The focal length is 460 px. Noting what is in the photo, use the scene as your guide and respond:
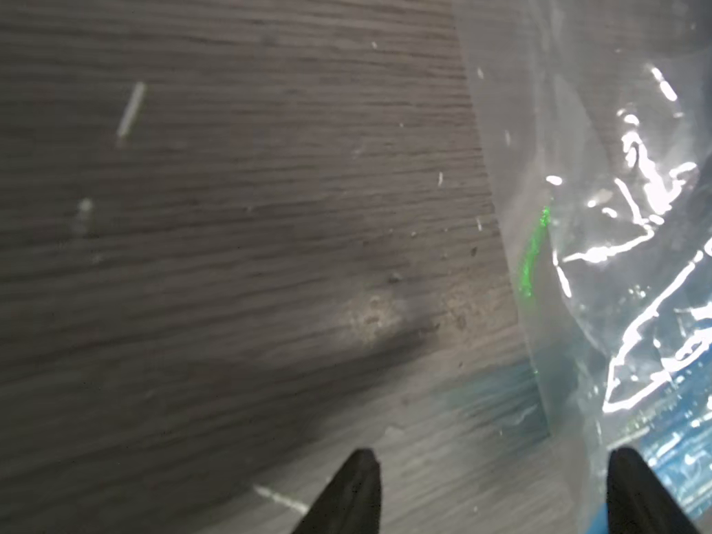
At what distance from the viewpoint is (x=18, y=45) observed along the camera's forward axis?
8.3 cm

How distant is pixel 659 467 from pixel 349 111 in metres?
0.163

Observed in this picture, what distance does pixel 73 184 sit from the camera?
9.0 centimetres

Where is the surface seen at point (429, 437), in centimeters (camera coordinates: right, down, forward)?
(2.0, 4.2, 12.5)

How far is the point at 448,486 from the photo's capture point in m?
0.131

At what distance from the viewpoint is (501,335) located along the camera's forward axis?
0.125 metres

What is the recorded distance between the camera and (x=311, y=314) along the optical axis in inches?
4.22

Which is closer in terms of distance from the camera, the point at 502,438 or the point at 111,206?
the point at 111,206

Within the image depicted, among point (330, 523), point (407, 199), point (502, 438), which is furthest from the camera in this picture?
point (502, 438)

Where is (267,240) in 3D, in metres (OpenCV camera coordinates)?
(-0.016, -0.005, 0.101)

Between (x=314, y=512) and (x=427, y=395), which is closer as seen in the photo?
(x=314, y=512)

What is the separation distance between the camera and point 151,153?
92 millimetres

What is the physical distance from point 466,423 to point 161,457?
0.228 ft

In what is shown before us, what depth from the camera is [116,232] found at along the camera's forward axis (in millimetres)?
93

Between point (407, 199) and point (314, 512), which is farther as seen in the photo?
point (407, 199)

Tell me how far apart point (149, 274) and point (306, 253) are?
27mm

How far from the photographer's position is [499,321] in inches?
4.87

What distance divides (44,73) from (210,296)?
0.138ft

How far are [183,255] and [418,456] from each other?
7.3 centimetres

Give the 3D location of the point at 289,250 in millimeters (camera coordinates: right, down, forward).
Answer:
(-12, -4, 102)

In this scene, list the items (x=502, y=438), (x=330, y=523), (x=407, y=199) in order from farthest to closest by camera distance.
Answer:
1. (x=502, y=438)
2. (x=407, y=199)
3. (x=330, y=523)

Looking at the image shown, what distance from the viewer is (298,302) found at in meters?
0.106

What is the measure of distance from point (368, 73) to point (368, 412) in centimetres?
7.3
